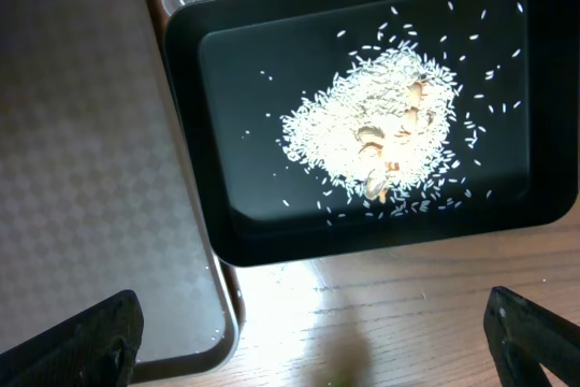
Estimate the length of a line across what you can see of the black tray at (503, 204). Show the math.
Real size: about 28.4 cm
Edges: (185, 133), (578, 133)
Size in the image = 578 - 185 = 393 px
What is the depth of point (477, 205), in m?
0.293
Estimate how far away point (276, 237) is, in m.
0.301
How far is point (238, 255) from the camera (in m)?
0.281
